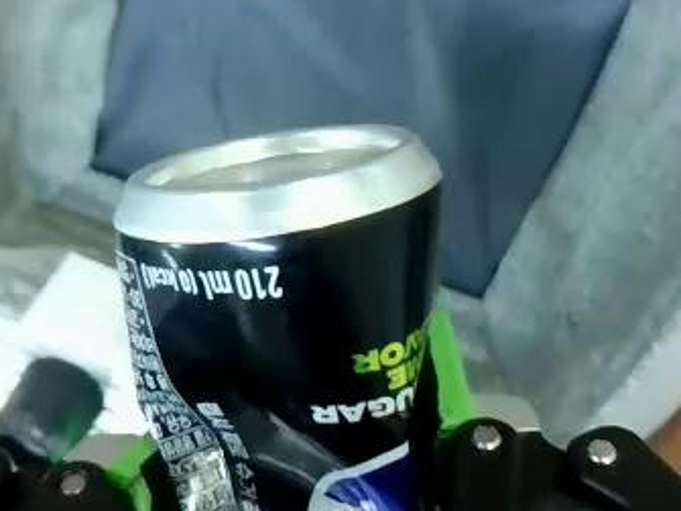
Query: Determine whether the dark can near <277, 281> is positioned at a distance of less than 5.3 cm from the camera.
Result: No
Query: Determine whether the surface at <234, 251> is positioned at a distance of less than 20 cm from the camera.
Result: Yes
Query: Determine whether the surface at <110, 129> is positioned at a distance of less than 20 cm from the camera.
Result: No
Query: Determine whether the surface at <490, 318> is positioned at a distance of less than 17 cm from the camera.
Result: No
